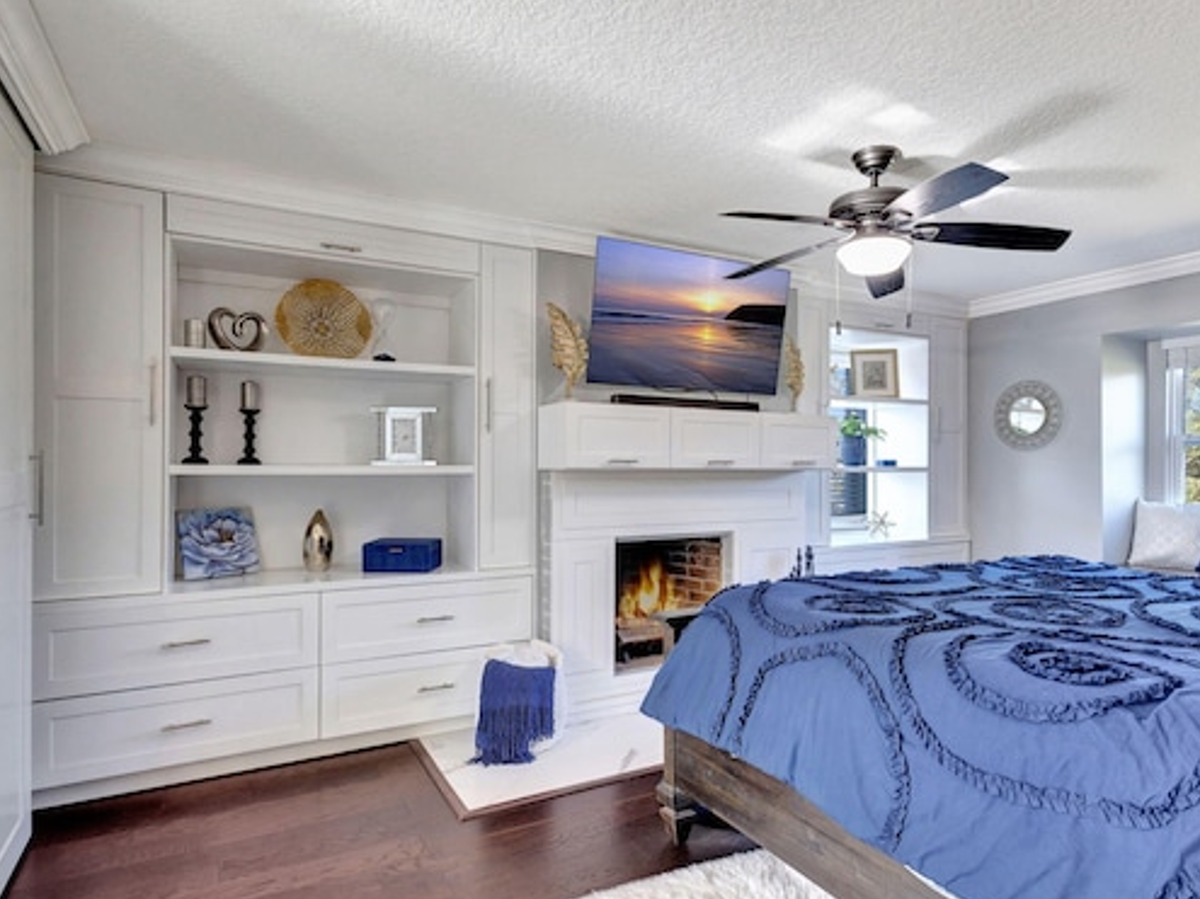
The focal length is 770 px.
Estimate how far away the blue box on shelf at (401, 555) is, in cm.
345.7
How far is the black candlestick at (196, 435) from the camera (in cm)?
332.6
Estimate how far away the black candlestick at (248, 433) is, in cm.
345.3
